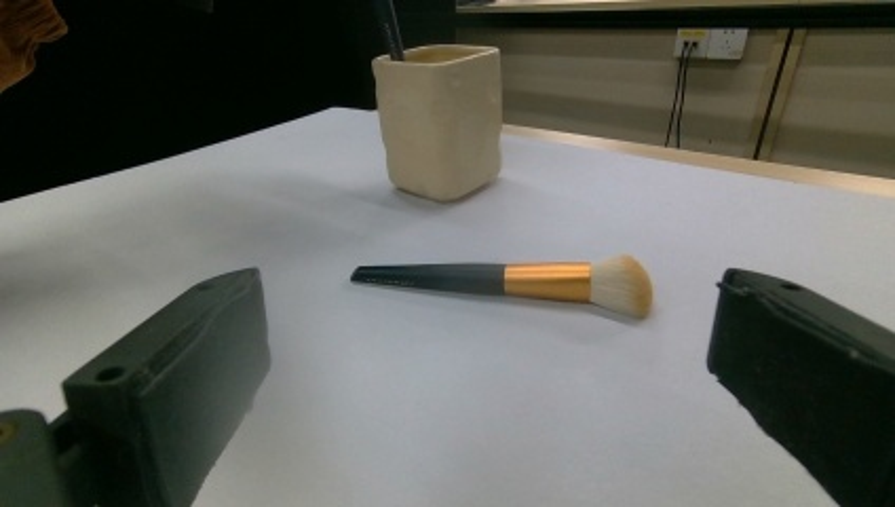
What distance is the makeup brush seen at (611, 284) from the camera at in centimetres?
Answer: The distance from the camera to the makeup brush seen at (611, 284) comes out to 23.7 cm.
For my lab report, what is the width of the cream square cup in centimetres?
Answer: The width of the cream square cup is 9.7 cm.
